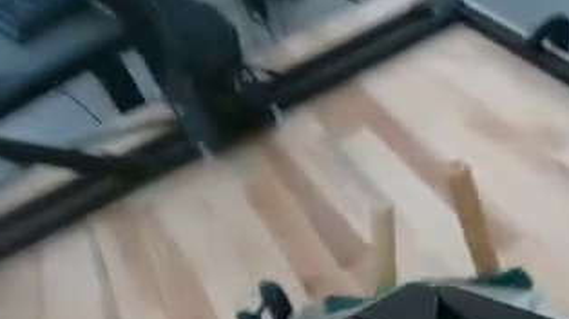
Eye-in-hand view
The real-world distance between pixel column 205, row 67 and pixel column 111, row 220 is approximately 0.22m.
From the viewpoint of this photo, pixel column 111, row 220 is 0.77m away.
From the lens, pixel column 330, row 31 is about 0.94m away.
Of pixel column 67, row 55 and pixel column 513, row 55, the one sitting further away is pixel column 67, row 55.
